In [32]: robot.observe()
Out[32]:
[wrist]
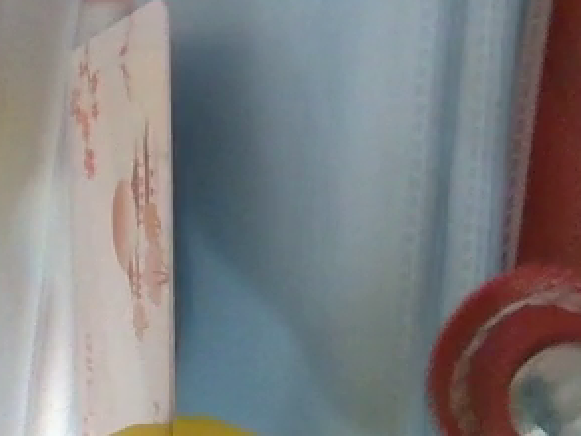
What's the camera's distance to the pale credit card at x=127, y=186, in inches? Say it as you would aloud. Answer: four inches
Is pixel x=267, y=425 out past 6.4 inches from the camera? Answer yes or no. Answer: no
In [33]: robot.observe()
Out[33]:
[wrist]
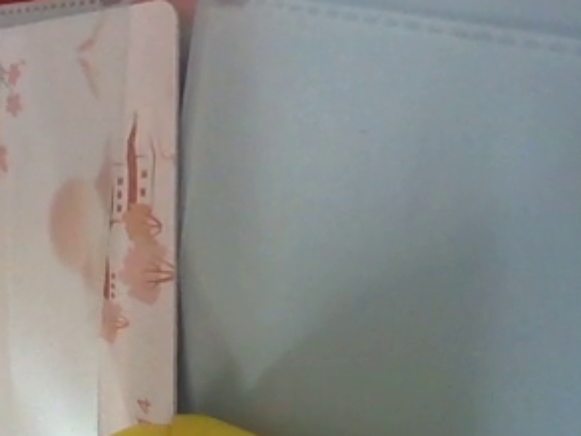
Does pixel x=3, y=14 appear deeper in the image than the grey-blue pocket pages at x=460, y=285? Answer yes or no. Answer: yes
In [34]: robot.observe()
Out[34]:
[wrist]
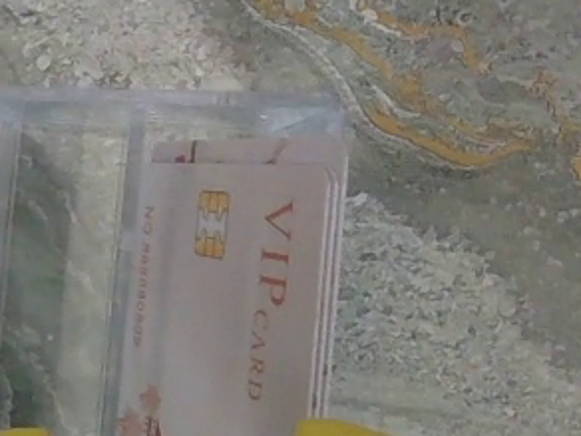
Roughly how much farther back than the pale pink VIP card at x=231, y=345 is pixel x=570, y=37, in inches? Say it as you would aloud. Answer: two inches
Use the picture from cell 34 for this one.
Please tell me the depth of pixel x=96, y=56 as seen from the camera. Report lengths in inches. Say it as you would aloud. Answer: seven inches
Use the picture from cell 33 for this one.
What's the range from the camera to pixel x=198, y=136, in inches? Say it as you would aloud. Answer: four inches
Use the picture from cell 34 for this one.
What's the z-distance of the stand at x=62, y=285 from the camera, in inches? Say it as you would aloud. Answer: seven inches
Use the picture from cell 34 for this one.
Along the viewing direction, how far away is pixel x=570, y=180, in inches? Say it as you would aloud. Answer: seven inches
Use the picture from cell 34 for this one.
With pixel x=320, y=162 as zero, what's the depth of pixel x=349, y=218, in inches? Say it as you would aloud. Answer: three inches
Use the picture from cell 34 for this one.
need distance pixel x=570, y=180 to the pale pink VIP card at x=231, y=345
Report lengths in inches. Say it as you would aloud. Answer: four inches
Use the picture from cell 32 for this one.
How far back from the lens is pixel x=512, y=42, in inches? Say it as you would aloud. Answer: four inches
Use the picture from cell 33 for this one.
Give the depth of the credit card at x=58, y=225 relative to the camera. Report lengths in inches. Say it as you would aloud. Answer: four inches
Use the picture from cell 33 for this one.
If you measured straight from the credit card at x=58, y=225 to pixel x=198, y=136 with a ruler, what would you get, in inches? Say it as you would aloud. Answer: one inch
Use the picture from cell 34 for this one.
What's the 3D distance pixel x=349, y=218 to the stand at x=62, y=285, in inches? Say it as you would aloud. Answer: three inches
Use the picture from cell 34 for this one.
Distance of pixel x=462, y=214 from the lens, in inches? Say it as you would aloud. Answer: seven inches
